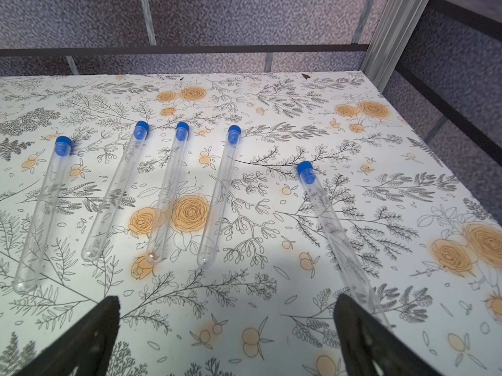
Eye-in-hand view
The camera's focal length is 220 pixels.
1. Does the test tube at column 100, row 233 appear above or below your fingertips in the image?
In the image, the test tube at column 100, row 233 is above the fingertips.
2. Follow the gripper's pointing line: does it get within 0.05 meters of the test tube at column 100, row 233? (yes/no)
no
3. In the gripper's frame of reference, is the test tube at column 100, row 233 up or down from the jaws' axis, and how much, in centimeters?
The gripper should go 3.1 centimeters down.
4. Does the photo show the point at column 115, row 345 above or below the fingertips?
In the photo, the point at column 115, row 345 is below the fingertips.
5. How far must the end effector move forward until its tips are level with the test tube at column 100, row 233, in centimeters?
I'd say 8.5 centimeters.
